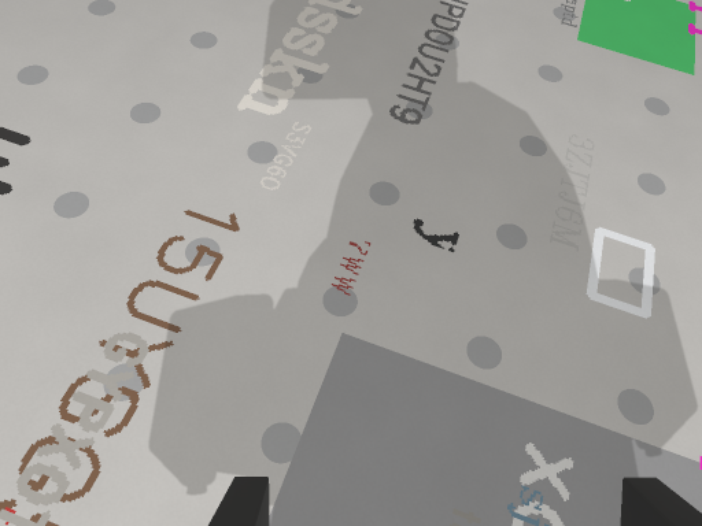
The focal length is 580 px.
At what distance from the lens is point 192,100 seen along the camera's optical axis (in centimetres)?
21.3

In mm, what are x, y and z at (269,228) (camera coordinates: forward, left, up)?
(186, 26, 11)

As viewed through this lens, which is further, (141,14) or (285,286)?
(141,14)

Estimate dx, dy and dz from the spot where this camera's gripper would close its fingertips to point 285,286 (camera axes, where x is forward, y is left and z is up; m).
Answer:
(0.055, 0.039, 0.047)

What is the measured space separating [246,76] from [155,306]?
0.102 m

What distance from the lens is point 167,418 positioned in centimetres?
15.1

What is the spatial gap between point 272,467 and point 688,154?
0.195 metres

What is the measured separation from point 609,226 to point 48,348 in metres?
0.181

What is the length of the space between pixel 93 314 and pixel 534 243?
0.139 m

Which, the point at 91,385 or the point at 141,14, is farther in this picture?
the point at 141,14

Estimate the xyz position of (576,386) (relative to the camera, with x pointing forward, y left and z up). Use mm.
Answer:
(168, -65, -36)

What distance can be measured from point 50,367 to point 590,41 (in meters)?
0.248

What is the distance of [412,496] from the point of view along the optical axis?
14.7cm

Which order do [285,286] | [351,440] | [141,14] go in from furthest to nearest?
[141,14], [285,286], [351,440]

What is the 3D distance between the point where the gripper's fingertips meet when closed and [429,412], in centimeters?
4.1

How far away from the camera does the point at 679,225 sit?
0.674ft

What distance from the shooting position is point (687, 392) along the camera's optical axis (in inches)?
6.72

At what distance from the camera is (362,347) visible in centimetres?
16.8

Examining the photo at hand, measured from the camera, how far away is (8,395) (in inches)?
5.91

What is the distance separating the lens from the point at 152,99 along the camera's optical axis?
0.694 feet

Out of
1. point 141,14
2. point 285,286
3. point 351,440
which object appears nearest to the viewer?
point 351,440

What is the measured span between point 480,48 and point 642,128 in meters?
0.073

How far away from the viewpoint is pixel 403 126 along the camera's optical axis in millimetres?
217

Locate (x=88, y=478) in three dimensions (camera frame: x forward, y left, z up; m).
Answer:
(0.141, 0.064, -0.053)

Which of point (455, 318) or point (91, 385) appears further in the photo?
point (455, 318)
